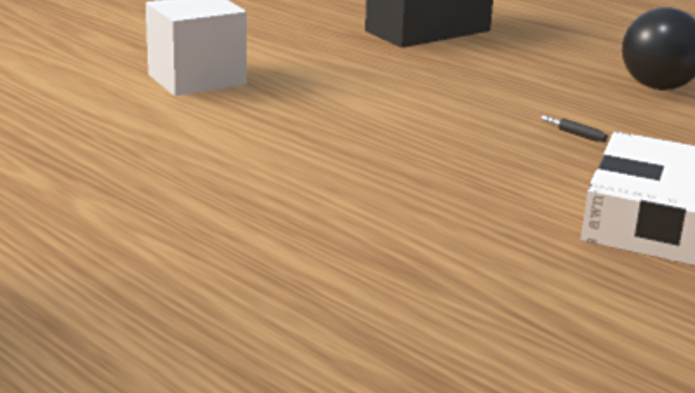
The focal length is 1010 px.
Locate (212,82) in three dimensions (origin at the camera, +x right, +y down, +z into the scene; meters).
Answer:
(-0.088, -0.075, 0.657)

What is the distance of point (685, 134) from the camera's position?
620 mm

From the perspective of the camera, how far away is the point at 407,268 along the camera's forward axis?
465mm

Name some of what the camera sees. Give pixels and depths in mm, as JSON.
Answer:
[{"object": "block", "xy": [197, 44], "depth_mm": 639}, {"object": "plug", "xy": [577, 129], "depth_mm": 607}, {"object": "box", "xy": [678, 204], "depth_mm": 470}]

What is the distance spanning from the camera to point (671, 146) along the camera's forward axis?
53.0 cm

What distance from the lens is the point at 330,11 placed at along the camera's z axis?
83.2 centimetres

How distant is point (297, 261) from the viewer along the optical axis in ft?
1.532

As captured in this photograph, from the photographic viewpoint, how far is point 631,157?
0.516m

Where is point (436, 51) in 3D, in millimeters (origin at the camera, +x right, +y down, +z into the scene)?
(67, -109, 748)

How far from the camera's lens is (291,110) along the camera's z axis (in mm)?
632

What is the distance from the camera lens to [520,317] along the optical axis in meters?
0.432
